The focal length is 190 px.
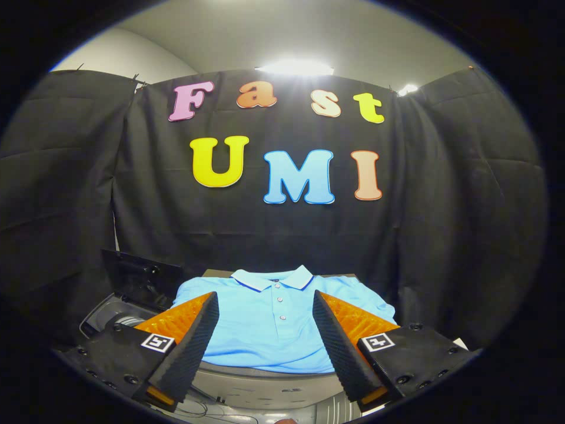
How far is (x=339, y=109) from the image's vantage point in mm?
910

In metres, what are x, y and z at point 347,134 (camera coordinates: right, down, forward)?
(0.348, -0.470, 0.907)

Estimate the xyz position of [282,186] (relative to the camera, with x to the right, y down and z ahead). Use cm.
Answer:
(0.2, -14.6, 94.8)

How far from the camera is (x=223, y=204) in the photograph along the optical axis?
953mm

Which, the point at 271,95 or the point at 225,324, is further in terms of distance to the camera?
the point at 271,95

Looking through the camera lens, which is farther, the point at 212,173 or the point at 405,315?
the point at 212,173

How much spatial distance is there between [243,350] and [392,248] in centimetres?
92.1

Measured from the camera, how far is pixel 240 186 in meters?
0.953

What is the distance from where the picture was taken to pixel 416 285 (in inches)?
25.36

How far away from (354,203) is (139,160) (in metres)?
1.185

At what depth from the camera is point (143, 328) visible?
67mm

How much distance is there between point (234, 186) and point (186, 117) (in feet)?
1.888

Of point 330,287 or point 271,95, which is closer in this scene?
point 330,287

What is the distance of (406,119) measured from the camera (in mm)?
792

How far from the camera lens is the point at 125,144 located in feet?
2.531

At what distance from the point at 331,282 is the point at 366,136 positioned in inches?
35.80

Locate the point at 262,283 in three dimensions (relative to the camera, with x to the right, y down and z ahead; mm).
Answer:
(-37, 153, 337)

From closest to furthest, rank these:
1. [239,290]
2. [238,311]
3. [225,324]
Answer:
[225,324], [238,311], [239,290]

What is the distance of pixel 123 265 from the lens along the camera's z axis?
41.3 centimetres

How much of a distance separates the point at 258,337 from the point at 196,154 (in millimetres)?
1005

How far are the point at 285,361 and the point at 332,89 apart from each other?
1.321 metres

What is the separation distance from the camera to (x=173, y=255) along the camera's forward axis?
90.8 cm

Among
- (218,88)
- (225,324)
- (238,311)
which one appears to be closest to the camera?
(225,324)
